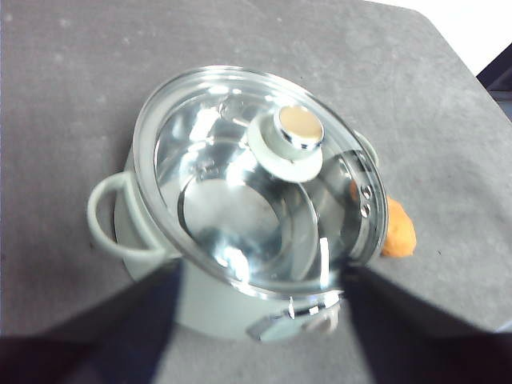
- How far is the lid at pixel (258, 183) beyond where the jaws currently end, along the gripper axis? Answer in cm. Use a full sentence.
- The along-axis distance from the fingertips to the lid at pixel (258, 183) works out to 32.0 centimetres.
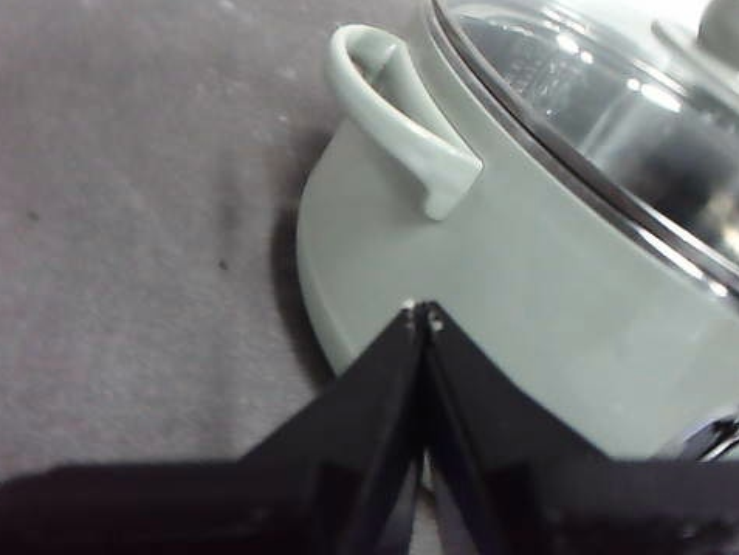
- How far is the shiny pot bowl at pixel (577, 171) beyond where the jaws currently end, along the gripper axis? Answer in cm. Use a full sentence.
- The along-axis distance from the fingertips to the shiny pot bowl at pixel (577, 171) works out to 6.4 centimetres.
